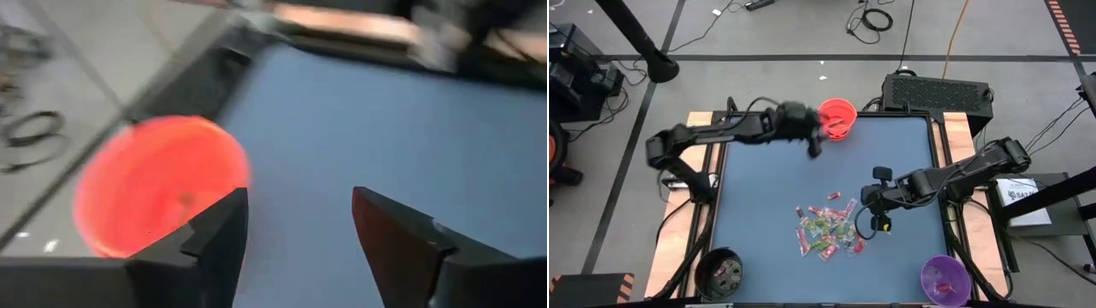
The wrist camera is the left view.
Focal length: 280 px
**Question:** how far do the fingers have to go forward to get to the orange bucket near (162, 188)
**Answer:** about 19.6 centimeters

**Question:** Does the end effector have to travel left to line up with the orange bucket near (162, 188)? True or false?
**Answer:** true

